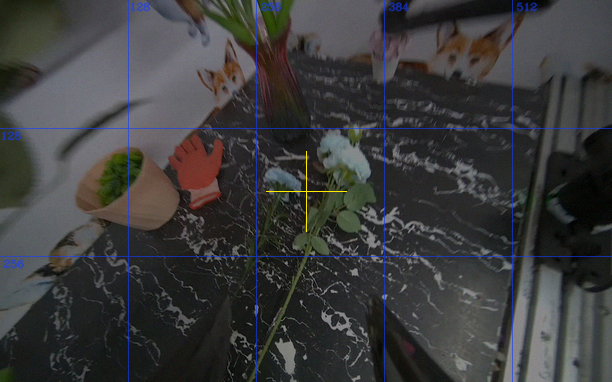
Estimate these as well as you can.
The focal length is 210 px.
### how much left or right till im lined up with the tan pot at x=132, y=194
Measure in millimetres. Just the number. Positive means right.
-287

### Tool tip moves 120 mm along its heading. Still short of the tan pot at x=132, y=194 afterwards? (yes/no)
Yes.

